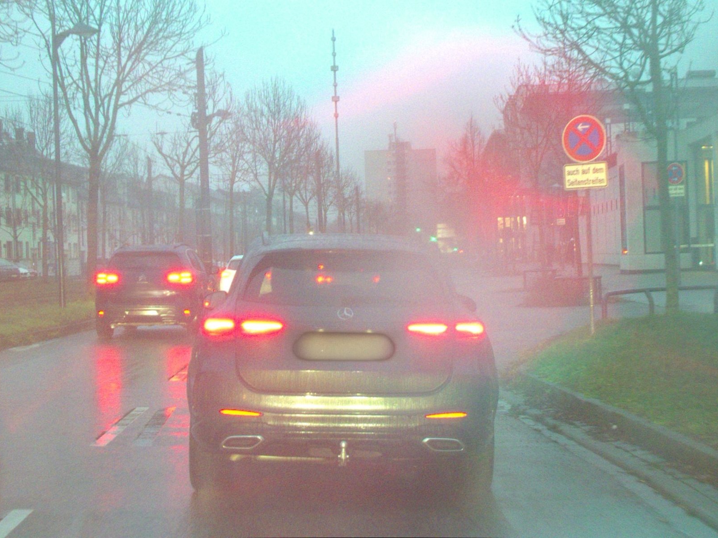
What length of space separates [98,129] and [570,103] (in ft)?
63.9

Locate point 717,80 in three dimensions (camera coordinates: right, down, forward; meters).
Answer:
(4.42, -2.32, 18.94)

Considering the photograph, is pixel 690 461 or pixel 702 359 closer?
pixel 690 461

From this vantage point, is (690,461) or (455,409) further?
(690,461)

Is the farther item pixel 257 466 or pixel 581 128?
pixel 581 128

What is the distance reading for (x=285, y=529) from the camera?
8269mm

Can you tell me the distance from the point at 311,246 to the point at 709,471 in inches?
122

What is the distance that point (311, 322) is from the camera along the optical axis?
839 centimetres

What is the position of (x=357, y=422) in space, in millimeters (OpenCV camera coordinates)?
(-7, 825, 8339)

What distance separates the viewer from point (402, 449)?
8354 millimetres

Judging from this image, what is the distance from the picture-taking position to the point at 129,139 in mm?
37155

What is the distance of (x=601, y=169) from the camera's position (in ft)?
63.5

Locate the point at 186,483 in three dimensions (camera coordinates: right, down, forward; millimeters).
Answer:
(-936, 1162, 8362)

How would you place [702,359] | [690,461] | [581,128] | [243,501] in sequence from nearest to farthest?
[243,501] < [690,461] < [702,359] < [581,128]

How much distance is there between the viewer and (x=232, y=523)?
8270 mm

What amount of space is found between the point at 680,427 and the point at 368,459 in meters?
3.79

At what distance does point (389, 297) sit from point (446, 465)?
96 centimetres

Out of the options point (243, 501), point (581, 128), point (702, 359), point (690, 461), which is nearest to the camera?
point (243, 501)

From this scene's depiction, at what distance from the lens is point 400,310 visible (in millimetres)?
8412

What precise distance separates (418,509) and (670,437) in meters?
3.29

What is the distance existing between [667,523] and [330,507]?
185 cm

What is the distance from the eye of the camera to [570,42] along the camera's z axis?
1935 cm

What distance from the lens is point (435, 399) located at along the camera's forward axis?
837 centimetres
